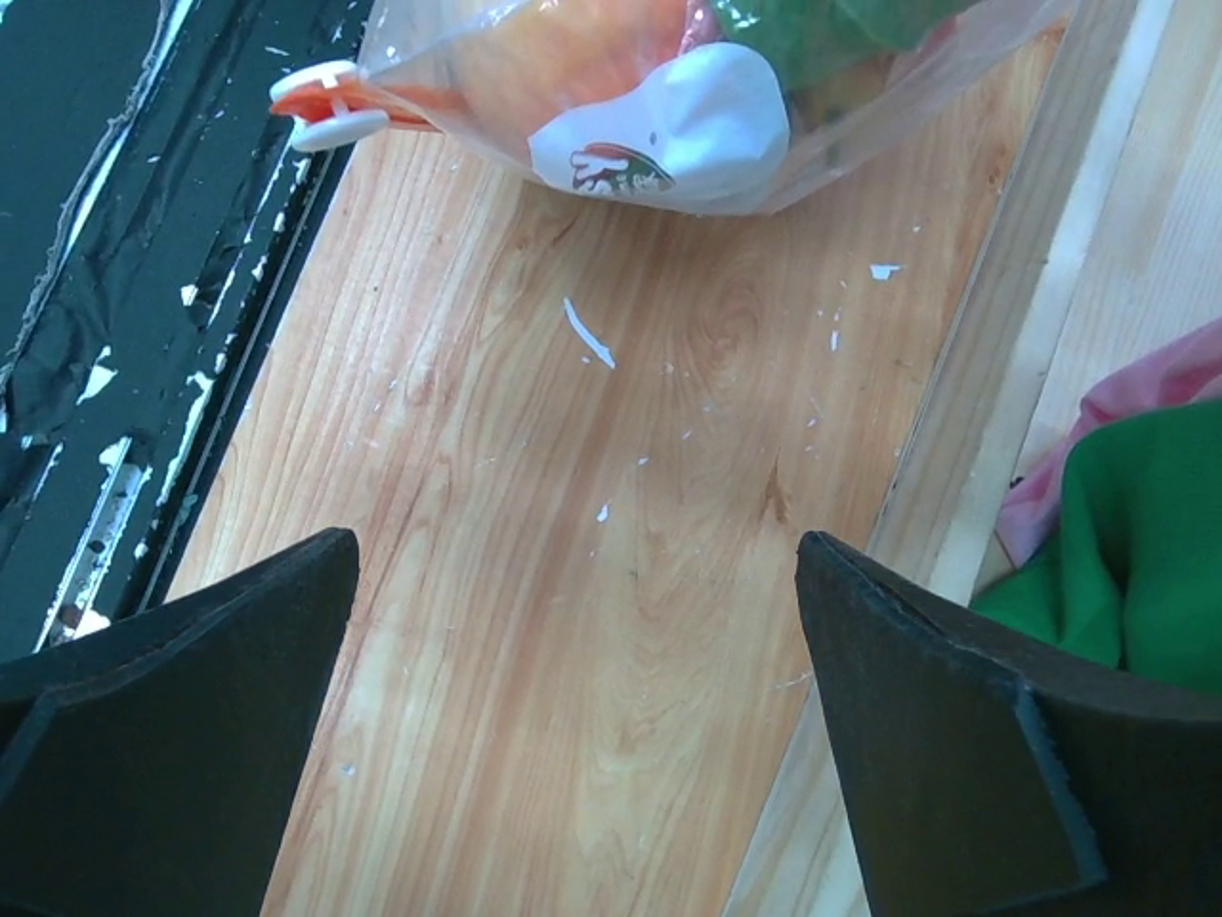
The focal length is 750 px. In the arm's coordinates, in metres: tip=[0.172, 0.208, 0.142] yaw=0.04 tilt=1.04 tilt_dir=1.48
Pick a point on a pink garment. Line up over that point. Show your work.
Pink garment: at (1180, 373)
Spot straight below the gripper: (511, 561)
Error right in the image ≈ 0.210 m
Error up in the image ≈ 0.061 m
Image right, in the arm's axes = (cos(yaw), sin(yaw)) = (cos(0.04), sin(0.04)) = (0.999, 0.040)
Image up, in the arm's axes = (-sin(yaw), cos(yaw)) = (-0.040, 0.999)
Move = error right * image right + error up * image up = 0.210 * (0.999, 0.040) + 0.061 * (-0.040, 0.999) = (0.207, 0.069) m
Goal = tip + move = (0.172, 0.208) + (0.207, 0.069) = (0.379, 0.277) m
Distance to move = sqrt(0.207^2 + 0.069^2) = 0.218 m
Lined up to begin with (within 0.02 m)? 0.218 >= 0.02, so no
